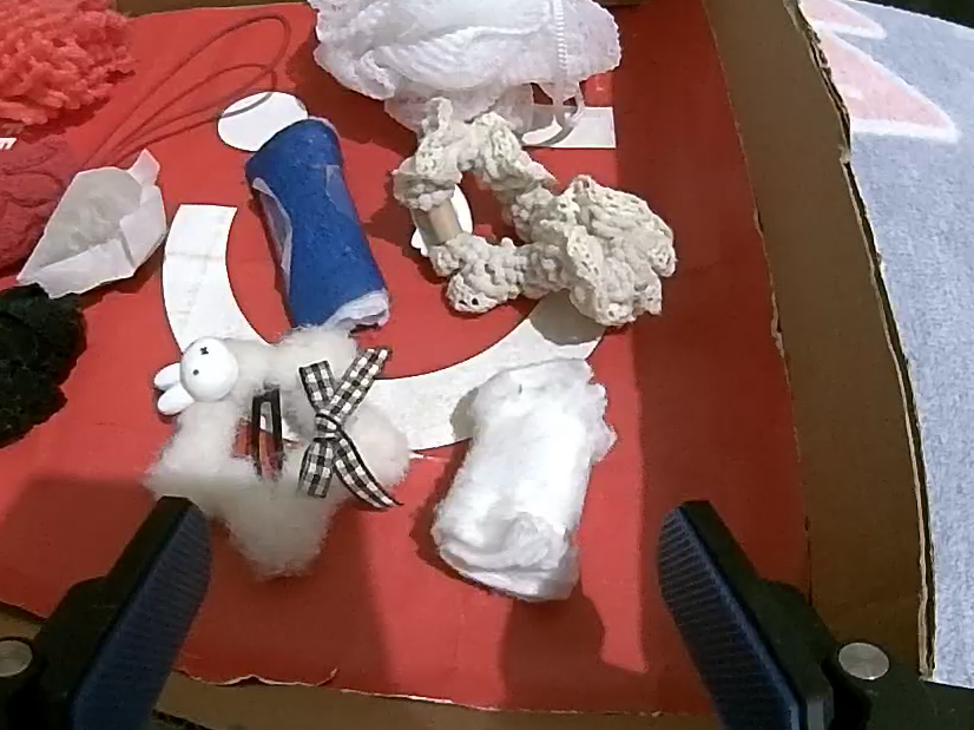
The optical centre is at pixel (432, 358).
Input: Could you estimate the x, y, z coordinates of the fluffy white toy relative to the camera? I'd like them in centimetres, and the axes are x right, y down, z forward.
Output: (-3.5, 2.9, 16.2)
Input: Report x, y, z in centimetres for the blue roll, relative to the camera, with axes x right, y down, z forward.
Output: (-3.0, -2.5, 19.4)
Input: What is the position of the black pom in centimetres, measured from the camera along the axes x right, y down, z forward?
Output: (-10.9, 1.1, 16.7)
Input: how far is the white wad from the camera along each axis (x right, y down, z forward)? give three numbers in centimetres.
Output: (2.0, 3.6, 14.7)
